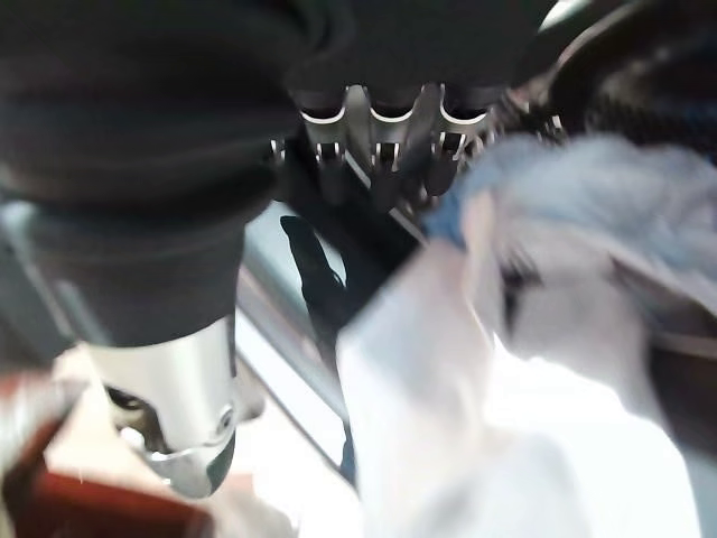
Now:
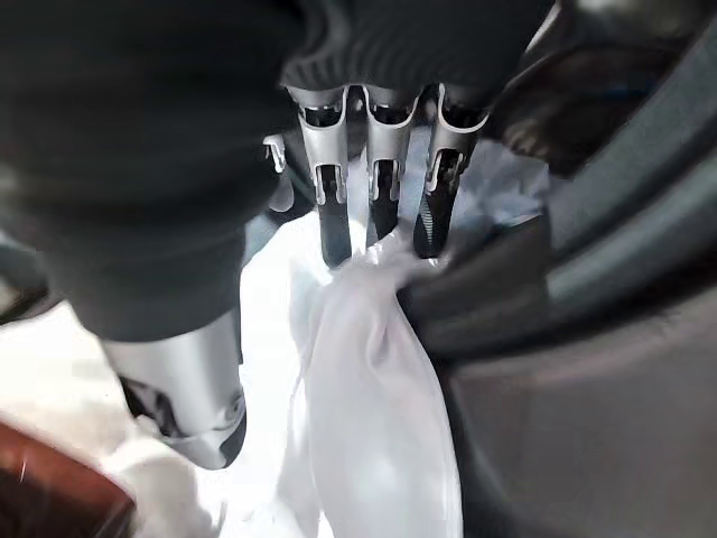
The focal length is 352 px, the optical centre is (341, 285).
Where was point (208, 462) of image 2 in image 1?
on the gripper
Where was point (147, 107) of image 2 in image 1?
on the gripper
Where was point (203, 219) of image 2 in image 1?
on the gripper
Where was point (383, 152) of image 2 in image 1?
moved
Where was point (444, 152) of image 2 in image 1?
on the gripper
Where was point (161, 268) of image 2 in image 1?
on the gripper
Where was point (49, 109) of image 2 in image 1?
on the gripper
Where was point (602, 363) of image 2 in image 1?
out of view
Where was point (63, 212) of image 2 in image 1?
on the gripper
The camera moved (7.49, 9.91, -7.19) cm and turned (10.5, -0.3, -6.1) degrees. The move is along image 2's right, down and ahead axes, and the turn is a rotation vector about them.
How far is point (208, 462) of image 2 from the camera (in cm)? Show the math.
In image 1: it moves with the camera, so can't triangulate
Depth ≈ 9.7 cm
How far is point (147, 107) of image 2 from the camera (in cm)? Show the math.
In image 1: it moves with the camera, so can't triangulate
Depth ≈ 4.6 cm
